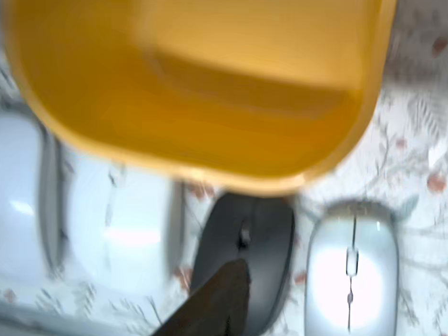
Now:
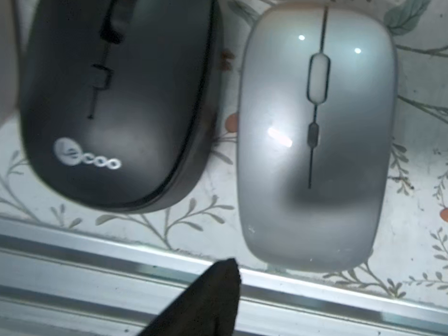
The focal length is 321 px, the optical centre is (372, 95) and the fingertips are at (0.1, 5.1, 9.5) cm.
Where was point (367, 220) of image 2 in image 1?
out of view
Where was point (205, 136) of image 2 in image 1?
[286, 288]
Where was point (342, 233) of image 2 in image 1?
out of view
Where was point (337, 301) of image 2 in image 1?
out of view
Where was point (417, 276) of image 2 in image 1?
out of view
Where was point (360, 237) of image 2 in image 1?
out of view
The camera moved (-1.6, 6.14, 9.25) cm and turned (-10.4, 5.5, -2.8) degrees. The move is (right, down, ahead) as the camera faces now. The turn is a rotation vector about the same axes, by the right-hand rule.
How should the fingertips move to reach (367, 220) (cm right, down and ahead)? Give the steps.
Same point in image 1: out of view, so can't triangulate
Estimated depth ~ 13.1 cm
Right of the camera ~ -0.2 cm
Down from the camera ~ 4.8 cm
Offset = (right, down, depth) - fingertips = (-0.2, 4.8, 13.1) - (0.1, 5.1, 9.5) = (-0.3, -0.3, 3.6) cm
Between the fingers? no
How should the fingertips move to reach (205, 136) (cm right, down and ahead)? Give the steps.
Same point in image 1: (286, 288)
Lens distortion: small, but non-square pixels can throw off triangulation
Estimated depth ~ 12.7 cm
Right of the camera = (x - centre x) * depth / focal length = (205 - 372) * 12.7 / 321 = -6.6 cm
Down from the camera = (y - centre y) * depth / focal length = (136 - 95) * 12.7 / 321 = 1.6 cm
Offset = (right, down, depth) - fingertips = (-6.6, 1.6, 12.7) - (0.1, 5.1, 9.5) = (-6.7, -3.5, 3.2) cm
Between the fingers? no
